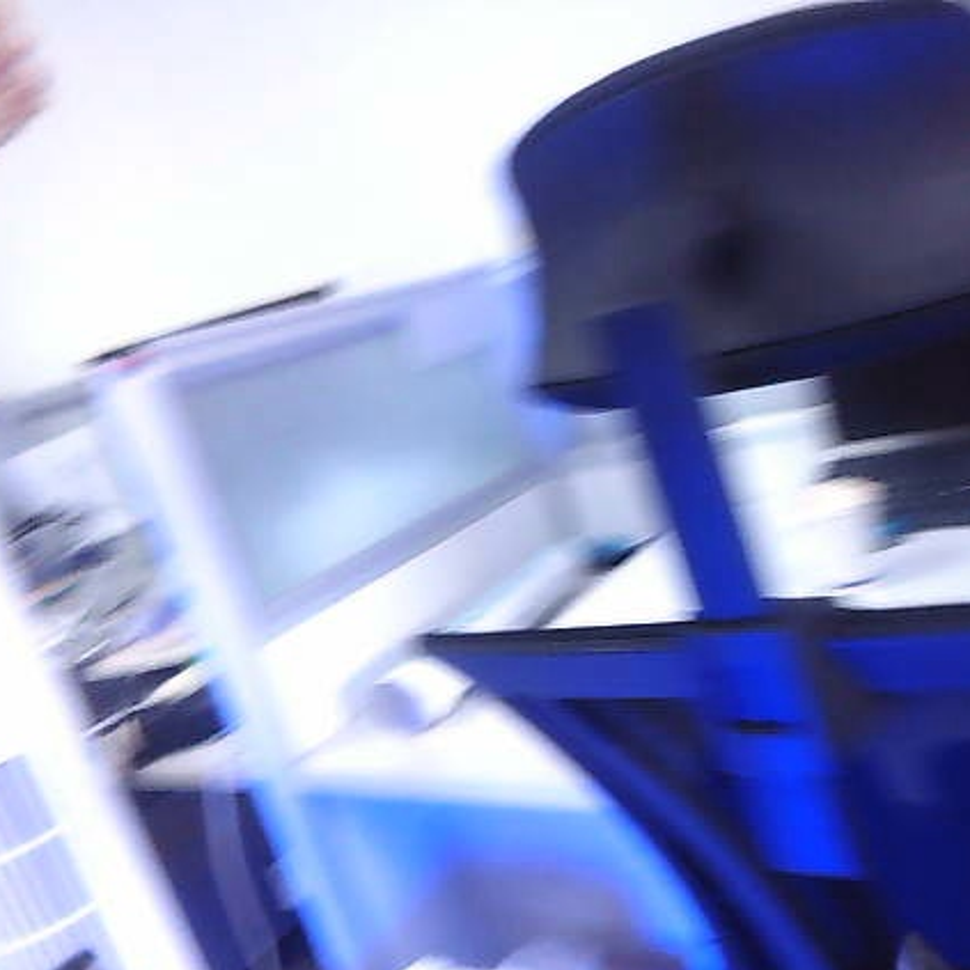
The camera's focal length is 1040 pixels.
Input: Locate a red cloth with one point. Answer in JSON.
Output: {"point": null}
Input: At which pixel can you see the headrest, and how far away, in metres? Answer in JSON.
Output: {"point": [778, 182], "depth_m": 0.414}
